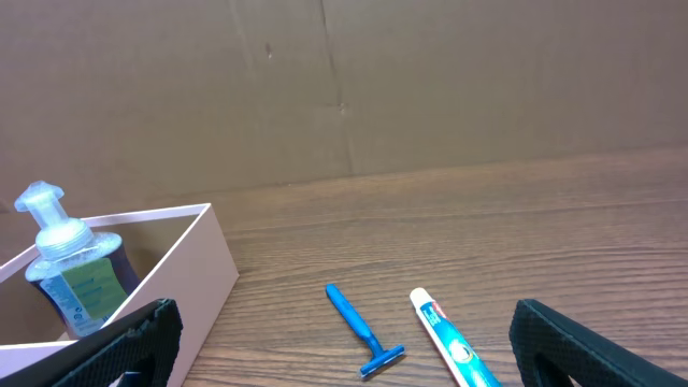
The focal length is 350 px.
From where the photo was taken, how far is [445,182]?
1.841ft

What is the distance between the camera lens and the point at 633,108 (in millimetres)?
532

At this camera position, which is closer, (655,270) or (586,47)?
(655,270)

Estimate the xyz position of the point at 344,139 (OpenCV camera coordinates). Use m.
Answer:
(0.006, -0.093, 0.614)

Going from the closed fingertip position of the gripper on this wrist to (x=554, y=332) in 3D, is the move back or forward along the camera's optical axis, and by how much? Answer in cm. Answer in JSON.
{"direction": "back", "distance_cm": 1.9}

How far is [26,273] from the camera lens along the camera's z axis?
12.89 inches

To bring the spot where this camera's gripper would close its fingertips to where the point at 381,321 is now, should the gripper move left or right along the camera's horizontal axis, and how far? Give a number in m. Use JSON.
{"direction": "right", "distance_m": 0.038}

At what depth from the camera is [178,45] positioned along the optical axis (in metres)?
0.57

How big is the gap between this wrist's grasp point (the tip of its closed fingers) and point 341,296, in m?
0.26

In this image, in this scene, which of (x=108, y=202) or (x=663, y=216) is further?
(x=108, y=202)

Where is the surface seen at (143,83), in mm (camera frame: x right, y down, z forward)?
(-349, -192, 612)

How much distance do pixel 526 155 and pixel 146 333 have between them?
2.054ft

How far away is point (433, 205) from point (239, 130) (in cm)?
36.7

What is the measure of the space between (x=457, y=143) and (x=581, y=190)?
7.68 inches

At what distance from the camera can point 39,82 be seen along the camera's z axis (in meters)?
0.64

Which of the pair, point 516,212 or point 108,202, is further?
point 108,202

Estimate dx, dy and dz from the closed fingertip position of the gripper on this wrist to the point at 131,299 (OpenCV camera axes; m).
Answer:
(-0.154, 0.044, 0.161)

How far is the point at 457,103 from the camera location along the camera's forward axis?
56.3cm

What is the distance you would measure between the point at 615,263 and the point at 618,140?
31.9 centimetres

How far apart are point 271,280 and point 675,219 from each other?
46.2 centimetres

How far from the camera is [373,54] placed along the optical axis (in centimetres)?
54.5

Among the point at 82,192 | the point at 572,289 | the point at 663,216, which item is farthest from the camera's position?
the point at 82,192

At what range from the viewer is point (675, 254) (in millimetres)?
339

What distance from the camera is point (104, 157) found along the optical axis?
0.69 meters

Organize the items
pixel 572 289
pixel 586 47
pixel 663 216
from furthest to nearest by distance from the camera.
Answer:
pixel 586 47
pixel 663 216
pixel 572 289

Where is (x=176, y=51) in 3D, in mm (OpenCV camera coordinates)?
(-274, -236, 579)

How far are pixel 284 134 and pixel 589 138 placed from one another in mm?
509
